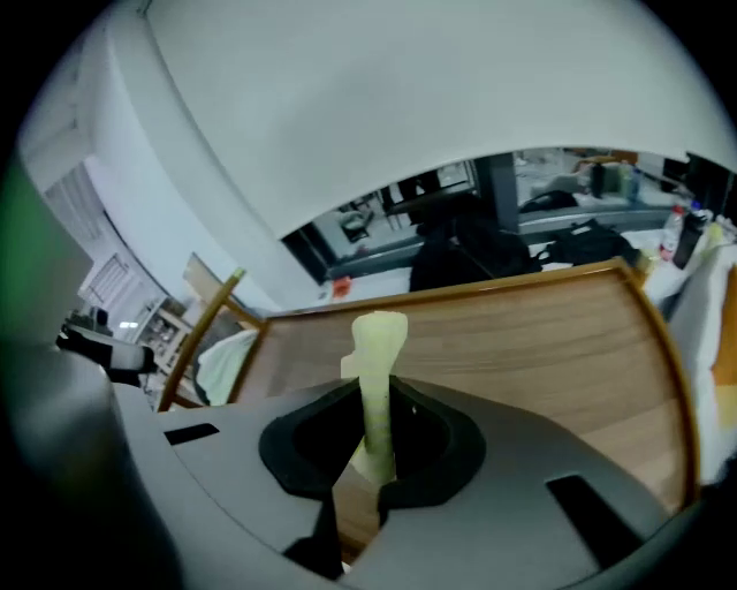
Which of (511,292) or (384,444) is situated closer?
(384,444)

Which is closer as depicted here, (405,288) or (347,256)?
(405,288)

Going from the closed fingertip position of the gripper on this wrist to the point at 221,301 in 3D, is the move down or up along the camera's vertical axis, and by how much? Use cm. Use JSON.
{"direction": "up", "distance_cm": 3.6}

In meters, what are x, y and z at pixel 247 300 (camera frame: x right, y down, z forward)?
(-0.703, 0.036, 0.832)

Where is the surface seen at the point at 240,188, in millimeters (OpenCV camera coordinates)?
(-568, -444, 559)

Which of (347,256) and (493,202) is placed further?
(347,256)

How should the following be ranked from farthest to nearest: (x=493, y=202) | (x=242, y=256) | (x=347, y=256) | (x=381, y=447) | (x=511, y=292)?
(x=347, y=256)
(x=242, y=256)
(x=493, y=202)
(x=511, y=292)
(x=381, y=447)

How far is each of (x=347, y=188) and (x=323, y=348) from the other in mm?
476

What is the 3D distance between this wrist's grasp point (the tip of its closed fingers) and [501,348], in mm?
133

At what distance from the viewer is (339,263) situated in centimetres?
105.0

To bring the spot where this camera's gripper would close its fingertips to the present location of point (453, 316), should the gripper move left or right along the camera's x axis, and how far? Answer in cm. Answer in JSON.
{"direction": "right", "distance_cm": 9.7}

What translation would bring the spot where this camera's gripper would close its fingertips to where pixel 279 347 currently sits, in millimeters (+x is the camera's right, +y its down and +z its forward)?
(-185, 55, 209)

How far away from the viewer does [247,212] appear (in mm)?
622

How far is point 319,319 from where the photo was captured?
0.307 metres

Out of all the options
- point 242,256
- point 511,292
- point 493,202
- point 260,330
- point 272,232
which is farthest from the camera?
point 272,232

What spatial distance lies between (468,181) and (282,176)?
1.298 meters

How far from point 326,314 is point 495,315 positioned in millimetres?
257

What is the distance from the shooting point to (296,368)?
259 millimetres

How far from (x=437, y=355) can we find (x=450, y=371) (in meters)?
0.023

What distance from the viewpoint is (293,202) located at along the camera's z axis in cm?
56.9

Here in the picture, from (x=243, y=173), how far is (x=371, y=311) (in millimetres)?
753

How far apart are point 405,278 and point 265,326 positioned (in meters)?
0.547

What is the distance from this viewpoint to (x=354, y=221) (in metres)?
1.441

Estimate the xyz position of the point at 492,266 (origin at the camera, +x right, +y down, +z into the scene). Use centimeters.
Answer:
(36.2, -8.3, 47.6)

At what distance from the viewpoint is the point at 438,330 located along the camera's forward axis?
0.621 feet

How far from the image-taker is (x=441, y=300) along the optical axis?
208 millimetres

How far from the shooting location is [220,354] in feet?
2.152
